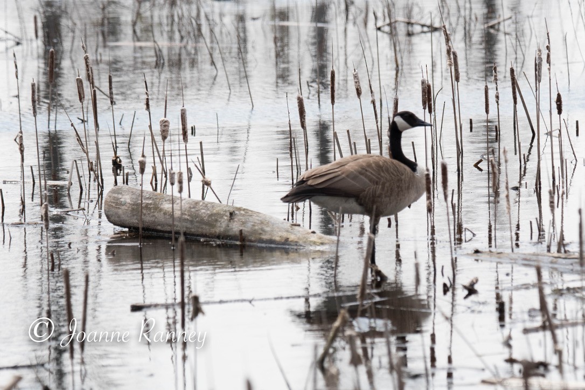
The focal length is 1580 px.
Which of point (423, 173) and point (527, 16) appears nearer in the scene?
point (423, 173)

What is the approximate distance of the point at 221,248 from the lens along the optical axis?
42.9ft

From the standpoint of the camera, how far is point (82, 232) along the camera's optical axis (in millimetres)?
14375

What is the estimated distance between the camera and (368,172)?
1240 cm

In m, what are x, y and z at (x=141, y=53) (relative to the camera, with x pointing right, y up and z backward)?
(-3.74, 3.51, -39.00)

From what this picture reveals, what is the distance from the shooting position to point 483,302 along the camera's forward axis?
9602mm

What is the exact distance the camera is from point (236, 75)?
3244 centimetres

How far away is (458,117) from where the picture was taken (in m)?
24.1

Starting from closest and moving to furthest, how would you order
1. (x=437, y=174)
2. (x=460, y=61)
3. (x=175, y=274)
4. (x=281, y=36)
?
(x=175, y=274) < (x=437, y=174) < (x=460, y=61) < (x=281, y=36)

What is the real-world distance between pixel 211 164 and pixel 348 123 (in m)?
5.44

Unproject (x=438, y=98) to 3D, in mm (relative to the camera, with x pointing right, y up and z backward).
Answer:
(2526, 1667, -27328)

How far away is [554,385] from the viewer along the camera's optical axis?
668 centimetres

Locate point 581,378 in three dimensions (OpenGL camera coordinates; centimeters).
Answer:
(132, -84, -719)

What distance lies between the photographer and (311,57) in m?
35.5

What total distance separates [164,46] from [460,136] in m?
25.2

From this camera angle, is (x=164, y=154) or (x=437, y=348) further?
(x=164, y=154)

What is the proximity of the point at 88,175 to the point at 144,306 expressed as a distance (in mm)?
9253

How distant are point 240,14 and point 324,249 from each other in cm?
4061

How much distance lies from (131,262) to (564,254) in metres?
3.60

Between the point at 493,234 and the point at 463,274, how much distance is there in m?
2.12

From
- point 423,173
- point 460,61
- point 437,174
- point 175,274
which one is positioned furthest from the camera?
point 460,61

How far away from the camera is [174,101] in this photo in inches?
1116

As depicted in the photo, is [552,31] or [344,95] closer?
[344,95]
